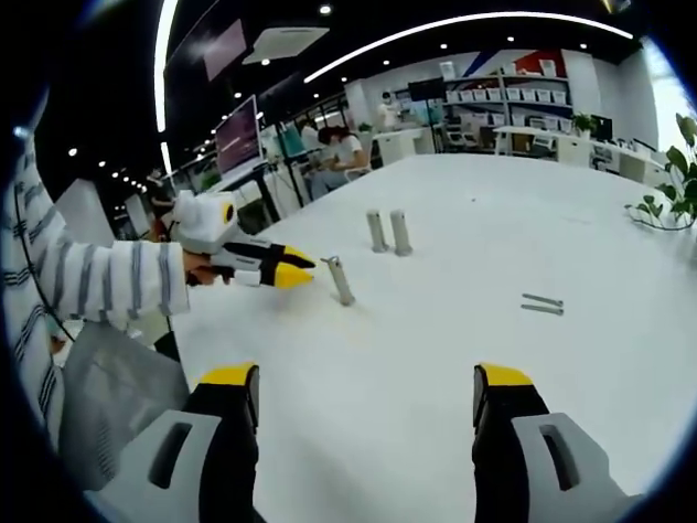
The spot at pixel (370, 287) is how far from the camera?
approximately 0.298 m

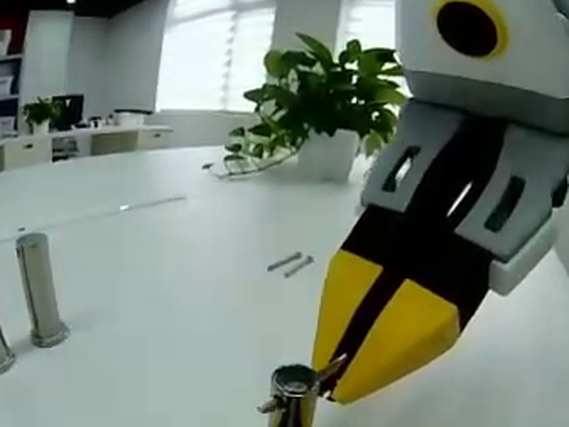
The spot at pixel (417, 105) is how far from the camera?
approximately 0.153 m

